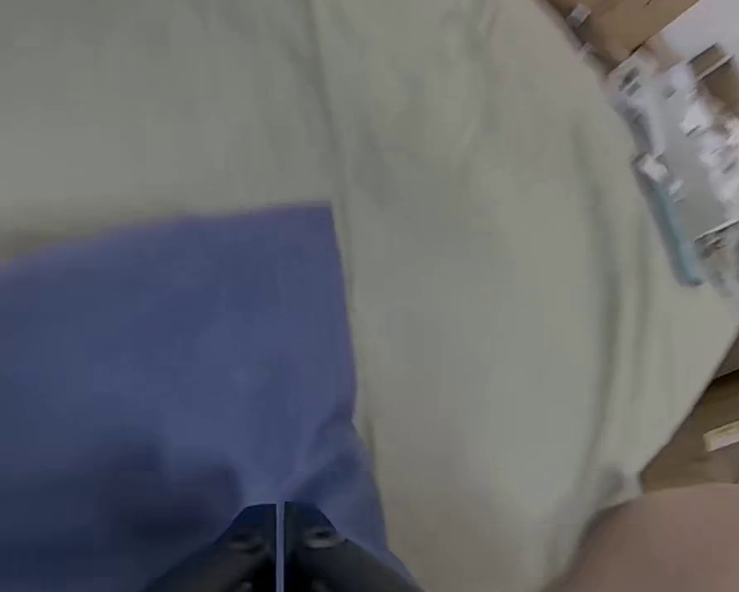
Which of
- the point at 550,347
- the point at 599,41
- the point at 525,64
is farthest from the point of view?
the point at 599,41

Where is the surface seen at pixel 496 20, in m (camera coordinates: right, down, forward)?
(0.137, -0.273, 0.417)

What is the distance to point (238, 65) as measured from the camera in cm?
19.5

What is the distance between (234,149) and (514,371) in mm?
170

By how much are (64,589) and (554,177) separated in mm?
376

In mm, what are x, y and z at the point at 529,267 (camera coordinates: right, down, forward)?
(96, -17, 273)

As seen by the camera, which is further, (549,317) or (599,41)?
(599,41)

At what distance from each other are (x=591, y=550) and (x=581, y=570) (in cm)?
1.5

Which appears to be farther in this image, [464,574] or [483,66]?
[483,66]

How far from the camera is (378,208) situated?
0.213 m

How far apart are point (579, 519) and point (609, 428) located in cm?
6.7

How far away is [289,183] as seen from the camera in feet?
0.617

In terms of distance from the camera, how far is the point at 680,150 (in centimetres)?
58.7

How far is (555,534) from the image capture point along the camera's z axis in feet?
0.718

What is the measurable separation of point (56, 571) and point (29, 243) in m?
0.102

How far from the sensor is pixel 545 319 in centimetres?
26.6

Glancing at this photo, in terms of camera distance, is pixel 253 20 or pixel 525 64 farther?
pixel 525 64

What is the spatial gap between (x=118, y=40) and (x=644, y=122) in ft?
2.199

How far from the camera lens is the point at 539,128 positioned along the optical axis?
360mm

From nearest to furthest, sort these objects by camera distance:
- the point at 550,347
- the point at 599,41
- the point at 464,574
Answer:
the point at 464,574
the point at 550,347
the point at 599,41

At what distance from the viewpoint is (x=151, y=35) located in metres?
0.174

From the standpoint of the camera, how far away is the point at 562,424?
0.808 feet

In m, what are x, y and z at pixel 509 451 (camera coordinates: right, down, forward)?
(0.069, 0.073, 0.215)
